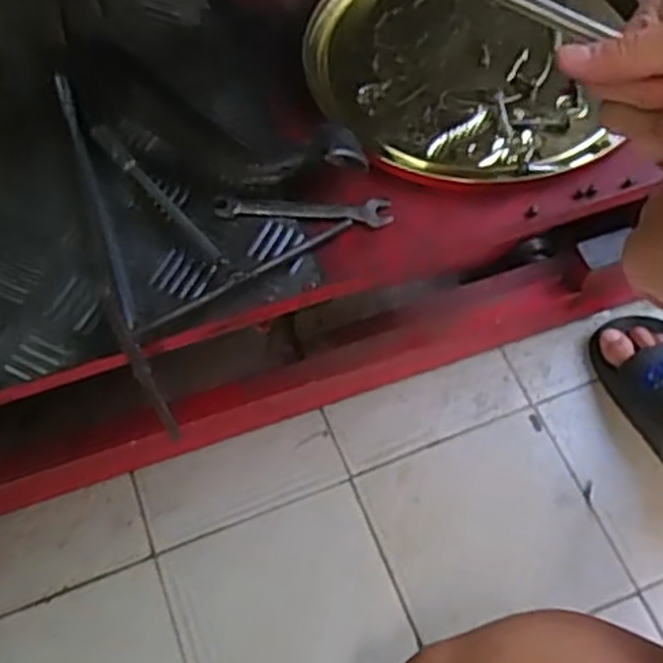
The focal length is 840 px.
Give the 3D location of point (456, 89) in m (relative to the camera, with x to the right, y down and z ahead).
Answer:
(0.093, -0.180, 0.619)

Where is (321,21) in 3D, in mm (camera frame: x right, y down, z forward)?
(-8, -248, 664)

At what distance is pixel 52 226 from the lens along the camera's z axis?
57.3 centimetres

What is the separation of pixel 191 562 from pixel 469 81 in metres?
0.499

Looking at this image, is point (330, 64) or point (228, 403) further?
point (228, 403)

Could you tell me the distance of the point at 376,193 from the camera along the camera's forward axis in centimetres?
57.5

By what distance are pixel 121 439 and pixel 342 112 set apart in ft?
1.232

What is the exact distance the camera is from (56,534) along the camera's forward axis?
80.9 cm

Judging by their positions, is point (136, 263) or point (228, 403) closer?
point (136, 263)

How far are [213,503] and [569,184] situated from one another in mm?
458

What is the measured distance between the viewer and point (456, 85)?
2.036ft

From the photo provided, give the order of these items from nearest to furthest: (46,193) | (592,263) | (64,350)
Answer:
(64,350), (46,193), (592,263)

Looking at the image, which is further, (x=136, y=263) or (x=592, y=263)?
(x=592, y=263)

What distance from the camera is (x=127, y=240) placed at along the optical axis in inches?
22.37

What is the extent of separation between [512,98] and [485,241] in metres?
0.121

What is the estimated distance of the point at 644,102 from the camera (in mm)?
352

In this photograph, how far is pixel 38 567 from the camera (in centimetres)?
79.8

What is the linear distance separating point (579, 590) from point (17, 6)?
0.706 metres

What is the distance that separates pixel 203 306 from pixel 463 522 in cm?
38.8

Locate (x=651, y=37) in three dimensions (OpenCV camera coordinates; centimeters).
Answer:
(12.7, -11.7, 32.9)

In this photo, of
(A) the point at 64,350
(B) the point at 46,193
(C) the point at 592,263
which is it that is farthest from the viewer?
(C) the point at 592,263

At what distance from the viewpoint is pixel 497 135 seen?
0.595 meters

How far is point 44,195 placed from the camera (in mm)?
588
